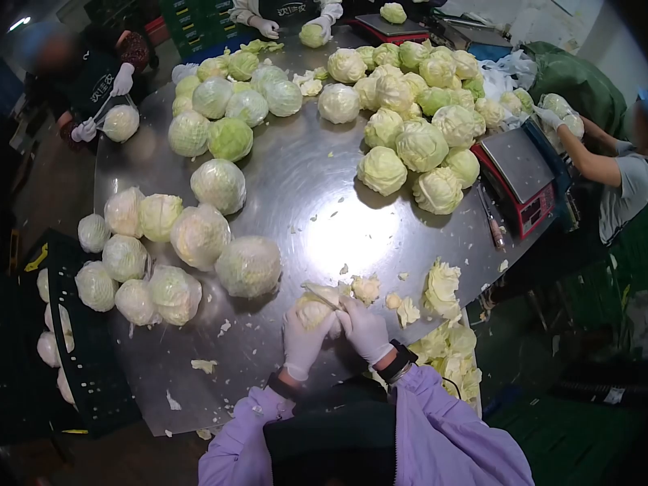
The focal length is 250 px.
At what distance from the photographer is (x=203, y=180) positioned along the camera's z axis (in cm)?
51.2

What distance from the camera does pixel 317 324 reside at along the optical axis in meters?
0.427

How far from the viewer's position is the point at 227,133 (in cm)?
55.1

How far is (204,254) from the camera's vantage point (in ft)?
1.570

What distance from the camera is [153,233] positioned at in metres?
0.510

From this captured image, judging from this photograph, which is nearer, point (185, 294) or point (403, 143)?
point (185, 294)

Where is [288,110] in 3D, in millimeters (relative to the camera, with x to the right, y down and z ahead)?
(-101, -387, 650)

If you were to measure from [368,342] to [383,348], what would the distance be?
30 mm

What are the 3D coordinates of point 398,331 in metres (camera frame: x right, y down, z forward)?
(0.176, 0.206, 0.537)

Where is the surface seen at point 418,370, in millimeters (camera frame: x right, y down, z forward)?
(168, 224, 375)

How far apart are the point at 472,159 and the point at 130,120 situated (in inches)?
44.62

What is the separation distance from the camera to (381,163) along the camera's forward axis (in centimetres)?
53.3

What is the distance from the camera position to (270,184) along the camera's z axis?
2.106 ft

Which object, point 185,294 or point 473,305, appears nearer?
point 185,294

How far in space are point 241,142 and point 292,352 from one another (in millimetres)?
508

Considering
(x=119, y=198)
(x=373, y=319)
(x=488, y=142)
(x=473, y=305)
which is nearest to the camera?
(x=373, y=319)

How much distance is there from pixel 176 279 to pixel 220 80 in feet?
1.913

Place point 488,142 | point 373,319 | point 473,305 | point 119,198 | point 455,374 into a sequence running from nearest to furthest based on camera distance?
1. point 373,319
2. point 119,198
3. point 488,142
4. point 455,374
5. point 473,305

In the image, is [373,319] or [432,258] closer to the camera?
[373,319]

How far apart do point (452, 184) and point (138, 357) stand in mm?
947

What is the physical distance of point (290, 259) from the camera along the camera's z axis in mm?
589

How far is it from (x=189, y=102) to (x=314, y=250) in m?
0.611

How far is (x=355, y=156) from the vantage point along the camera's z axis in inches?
26.37
